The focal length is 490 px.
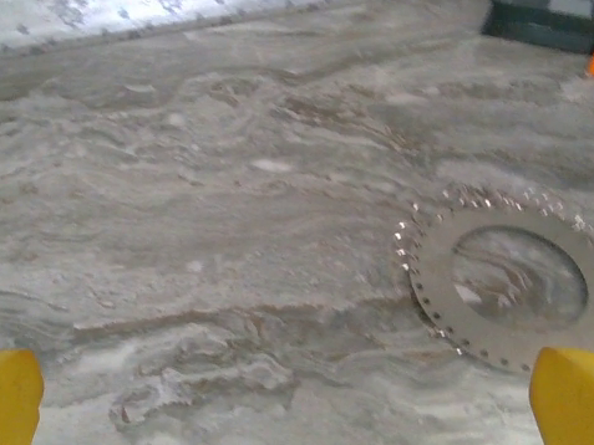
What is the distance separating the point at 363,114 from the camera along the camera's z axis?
0.452 meters

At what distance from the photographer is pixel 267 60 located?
1.693 feet

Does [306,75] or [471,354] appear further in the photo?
[306,75]

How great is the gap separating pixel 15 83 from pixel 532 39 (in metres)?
0.555

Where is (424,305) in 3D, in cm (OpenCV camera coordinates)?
(8.1, 5.3, 31.9)

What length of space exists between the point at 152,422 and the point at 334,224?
0.589 ft

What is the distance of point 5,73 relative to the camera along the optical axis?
0.502 metres

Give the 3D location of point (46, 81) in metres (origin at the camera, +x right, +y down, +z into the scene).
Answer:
(-0.263, -0.148, 0.493)

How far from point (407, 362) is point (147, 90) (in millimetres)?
356

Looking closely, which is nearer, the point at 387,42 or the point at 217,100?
the point at 217,100

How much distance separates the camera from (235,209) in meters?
0.375

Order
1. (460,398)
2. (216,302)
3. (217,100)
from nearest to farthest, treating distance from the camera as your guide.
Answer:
(460,398) < (216,302) < (217,100)

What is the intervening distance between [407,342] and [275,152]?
7.70 inches

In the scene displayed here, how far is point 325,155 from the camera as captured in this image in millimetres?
415

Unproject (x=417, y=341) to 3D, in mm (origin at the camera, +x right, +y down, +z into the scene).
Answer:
(74, 72, 306)

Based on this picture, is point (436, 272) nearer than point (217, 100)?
Yes

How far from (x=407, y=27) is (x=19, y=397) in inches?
22.32

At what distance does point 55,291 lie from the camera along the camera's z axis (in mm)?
327

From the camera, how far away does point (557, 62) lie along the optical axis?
0.509m

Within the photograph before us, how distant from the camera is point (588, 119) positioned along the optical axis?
0.446 meters

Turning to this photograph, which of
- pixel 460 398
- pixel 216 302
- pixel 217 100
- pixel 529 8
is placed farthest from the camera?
pixel 529 8

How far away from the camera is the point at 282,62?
1.679 ft

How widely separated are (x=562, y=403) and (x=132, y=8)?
0.599m
